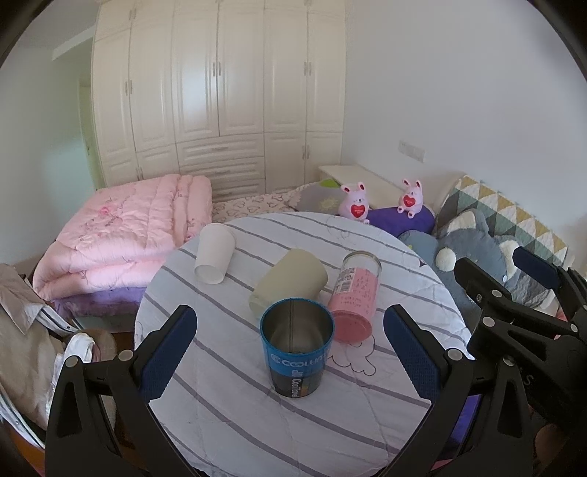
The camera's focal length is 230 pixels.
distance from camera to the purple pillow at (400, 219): 87.5 cm
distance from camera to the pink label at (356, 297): 26.6 cm
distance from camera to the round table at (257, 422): 18.7 cm
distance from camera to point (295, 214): 58.3 cm
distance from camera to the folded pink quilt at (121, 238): 74.2 cm
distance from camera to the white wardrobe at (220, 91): 155.1 cm
